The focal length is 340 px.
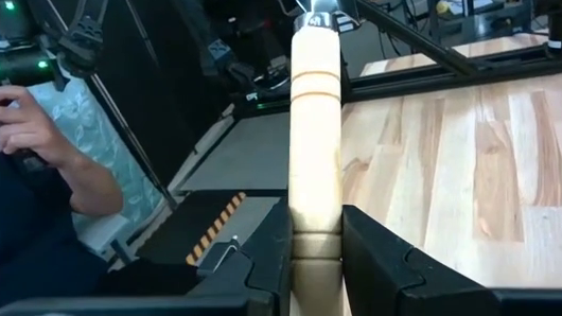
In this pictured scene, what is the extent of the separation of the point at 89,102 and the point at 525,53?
5.094 ft

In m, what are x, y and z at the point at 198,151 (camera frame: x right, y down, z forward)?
(-0.683, -0.057, 2.897)

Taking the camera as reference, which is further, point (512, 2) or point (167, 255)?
point (512, 2)

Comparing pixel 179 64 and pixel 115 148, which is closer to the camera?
pixel 115 148

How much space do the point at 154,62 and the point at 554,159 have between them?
8.799 ft

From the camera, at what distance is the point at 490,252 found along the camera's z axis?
0.315 meters

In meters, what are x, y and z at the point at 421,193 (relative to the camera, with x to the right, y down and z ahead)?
(0.168, 0.042, 0.408)

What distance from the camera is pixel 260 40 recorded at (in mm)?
3293

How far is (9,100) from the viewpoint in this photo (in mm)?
449

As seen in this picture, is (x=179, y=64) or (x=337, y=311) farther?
(x=179, y=64)

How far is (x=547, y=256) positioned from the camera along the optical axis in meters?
0.292

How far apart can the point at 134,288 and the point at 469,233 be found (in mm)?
638

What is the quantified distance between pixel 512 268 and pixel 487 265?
20 mm

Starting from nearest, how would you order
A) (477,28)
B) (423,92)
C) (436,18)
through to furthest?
(423,92) → (477,28) → (436,18)

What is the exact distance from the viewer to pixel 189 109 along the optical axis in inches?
115.78

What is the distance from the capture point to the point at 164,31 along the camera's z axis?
2.742 m

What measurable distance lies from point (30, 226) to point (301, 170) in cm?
74.4

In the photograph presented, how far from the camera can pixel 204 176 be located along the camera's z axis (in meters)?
2.479

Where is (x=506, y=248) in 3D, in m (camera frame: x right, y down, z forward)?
(0.209, 0.084, 0.312)

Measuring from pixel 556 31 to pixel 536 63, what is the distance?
47mm

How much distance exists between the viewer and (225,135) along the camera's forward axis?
9.780ft

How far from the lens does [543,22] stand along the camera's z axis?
496 millimetres

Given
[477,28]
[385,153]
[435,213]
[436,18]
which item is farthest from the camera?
[436,18]
